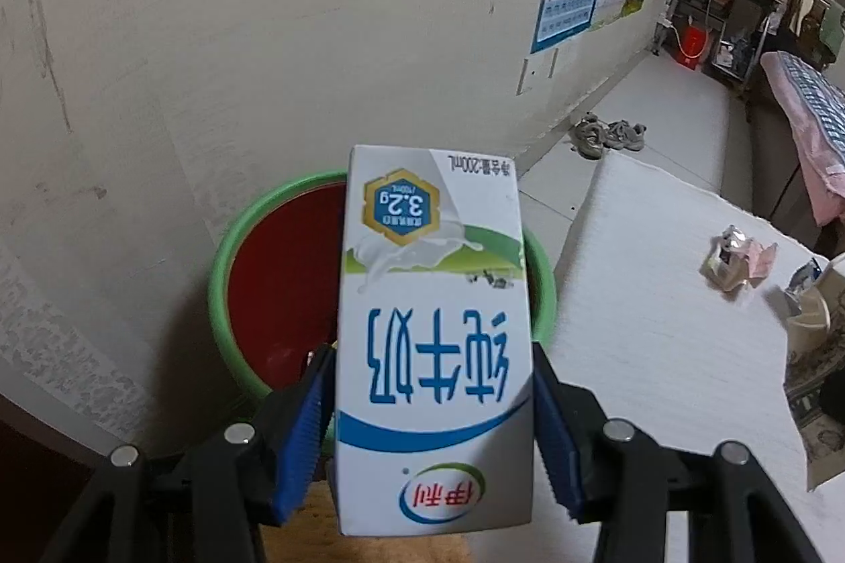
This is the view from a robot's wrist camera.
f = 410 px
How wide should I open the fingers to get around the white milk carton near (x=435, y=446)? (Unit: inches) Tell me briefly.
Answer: The span of the white milk carton near (x=435, y=446) from edge to edge is 1.9 in.
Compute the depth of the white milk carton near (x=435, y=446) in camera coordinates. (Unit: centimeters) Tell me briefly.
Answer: From the viewpoint of this photo, the white milk carton near (x=435, y=446) is 9.2 cm away.
